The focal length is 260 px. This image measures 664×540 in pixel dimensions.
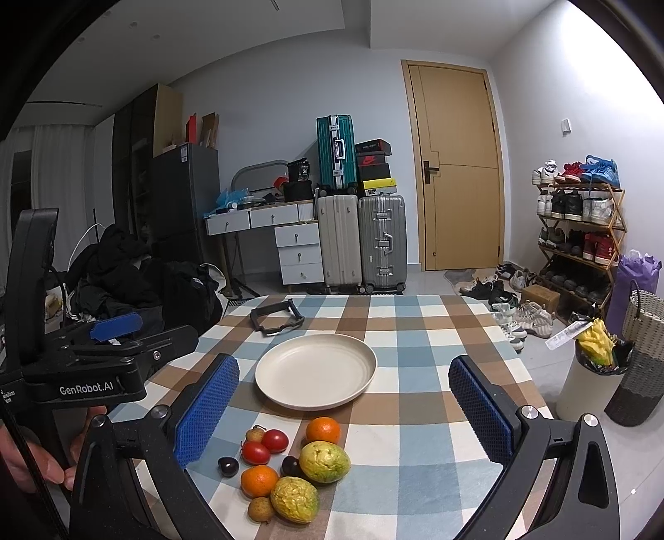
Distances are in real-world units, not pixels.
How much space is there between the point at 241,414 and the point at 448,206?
8.012 feet

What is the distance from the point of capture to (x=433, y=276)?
2.33 metres

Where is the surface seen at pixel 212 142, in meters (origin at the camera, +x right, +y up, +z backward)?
(-1.354, 1.495, -2.049)

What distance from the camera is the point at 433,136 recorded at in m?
2.01

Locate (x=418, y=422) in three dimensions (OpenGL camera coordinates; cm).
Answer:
(9.8, -17.6, -29.0)

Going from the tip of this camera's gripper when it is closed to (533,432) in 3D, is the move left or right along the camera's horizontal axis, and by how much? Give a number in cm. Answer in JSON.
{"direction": "right", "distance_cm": 5.7}

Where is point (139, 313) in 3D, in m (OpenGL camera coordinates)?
(-0.637, -0.080, -0.600)

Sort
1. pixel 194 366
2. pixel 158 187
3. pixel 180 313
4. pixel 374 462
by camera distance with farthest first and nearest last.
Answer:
pixel 158 187 → pixel 180 313 → pixel 194 366 → pixel 374 462

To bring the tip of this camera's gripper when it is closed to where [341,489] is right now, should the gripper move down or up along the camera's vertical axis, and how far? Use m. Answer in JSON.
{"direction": "down", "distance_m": 0.176}

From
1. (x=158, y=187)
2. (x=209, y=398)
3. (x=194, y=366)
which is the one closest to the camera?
(x=209, y=398)

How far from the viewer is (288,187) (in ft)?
6.14

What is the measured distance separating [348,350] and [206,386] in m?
0.39

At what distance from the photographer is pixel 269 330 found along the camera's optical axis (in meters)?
0.54

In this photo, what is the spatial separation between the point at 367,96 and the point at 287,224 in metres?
1.48

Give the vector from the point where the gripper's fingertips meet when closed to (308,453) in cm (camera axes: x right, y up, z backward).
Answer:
(-3.6, -12.8, -8.4)

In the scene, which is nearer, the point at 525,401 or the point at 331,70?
the point at 525,401

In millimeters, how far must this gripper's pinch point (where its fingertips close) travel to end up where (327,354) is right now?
341

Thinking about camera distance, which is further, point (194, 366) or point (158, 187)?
point (158, 187)

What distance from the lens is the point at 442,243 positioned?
2368 millimetres

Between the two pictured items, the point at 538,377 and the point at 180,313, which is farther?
the point at 538,377

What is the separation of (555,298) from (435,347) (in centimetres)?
131.9

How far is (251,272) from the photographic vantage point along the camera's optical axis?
2533 millimetres

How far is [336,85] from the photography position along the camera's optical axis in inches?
74.21

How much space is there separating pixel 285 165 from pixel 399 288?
152.7 centimetres

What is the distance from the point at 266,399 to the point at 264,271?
2.31 meters

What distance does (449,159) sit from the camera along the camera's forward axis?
81.53 inches

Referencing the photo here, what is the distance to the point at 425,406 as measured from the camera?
31.6 centimetres
